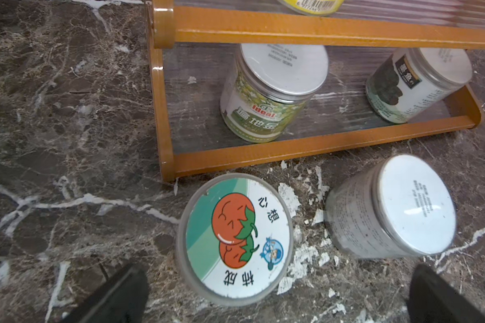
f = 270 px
Distance from the fingertips to the tomato jar at (x=236, y=239): 10.2 cm.
